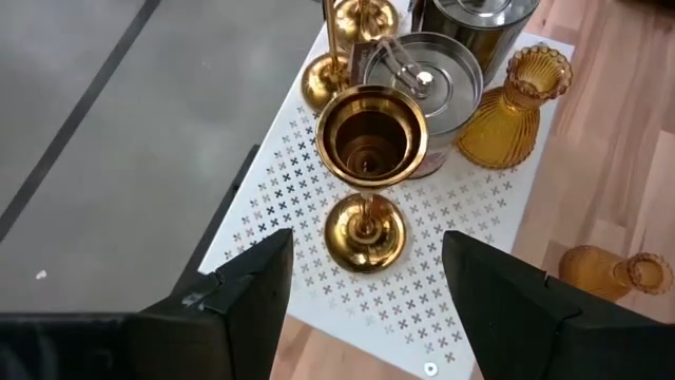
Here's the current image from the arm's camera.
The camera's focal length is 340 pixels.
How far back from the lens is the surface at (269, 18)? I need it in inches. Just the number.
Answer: 60.6
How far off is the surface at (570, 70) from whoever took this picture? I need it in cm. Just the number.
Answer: 20.7
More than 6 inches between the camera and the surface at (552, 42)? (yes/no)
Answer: yes
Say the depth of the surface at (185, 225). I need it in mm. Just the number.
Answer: 1341
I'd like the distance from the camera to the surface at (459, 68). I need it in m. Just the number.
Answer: 0.223
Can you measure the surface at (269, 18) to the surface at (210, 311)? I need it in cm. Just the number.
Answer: 171.1
